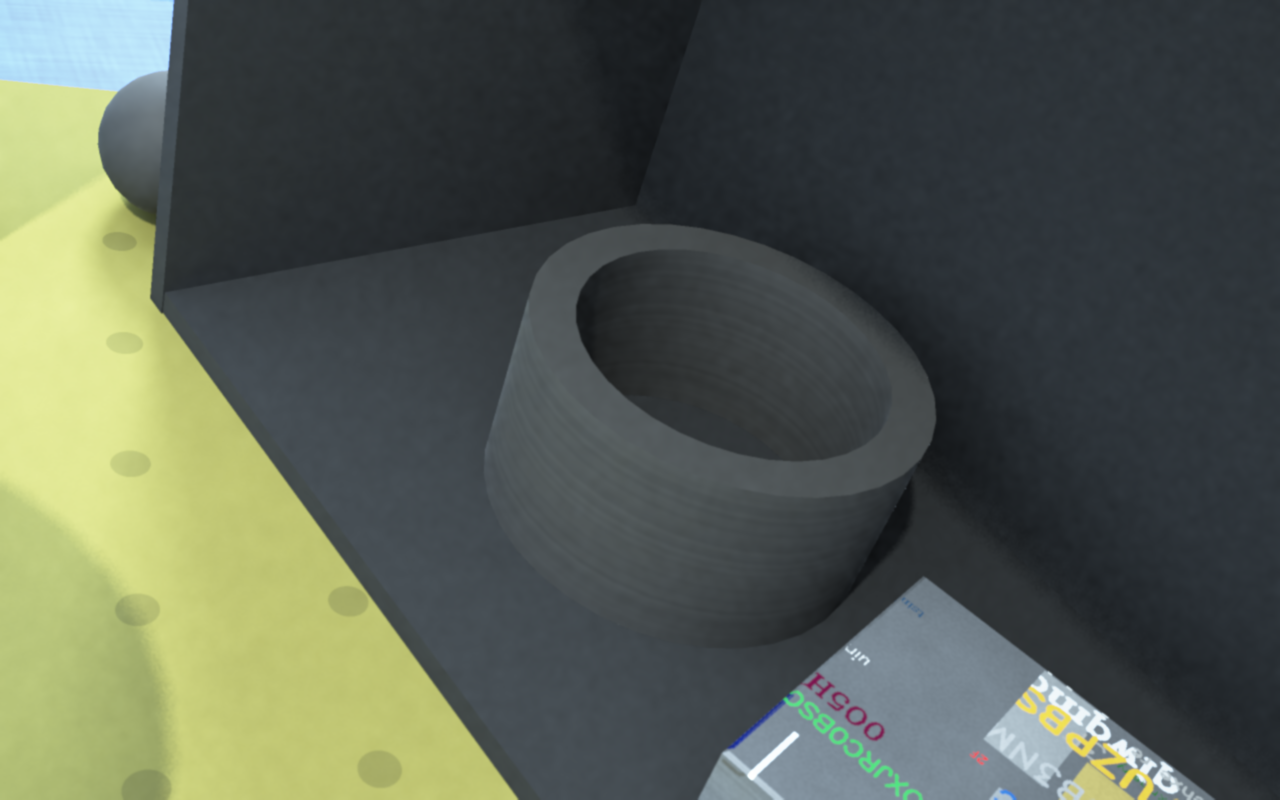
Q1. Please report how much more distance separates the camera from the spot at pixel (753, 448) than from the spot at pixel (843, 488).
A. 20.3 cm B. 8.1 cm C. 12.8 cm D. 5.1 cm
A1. B.

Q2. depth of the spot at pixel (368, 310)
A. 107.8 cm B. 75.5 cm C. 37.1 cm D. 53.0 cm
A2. C.

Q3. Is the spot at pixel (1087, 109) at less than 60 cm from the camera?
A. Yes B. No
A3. A.

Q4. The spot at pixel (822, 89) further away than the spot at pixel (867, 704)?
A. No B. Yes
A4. B.

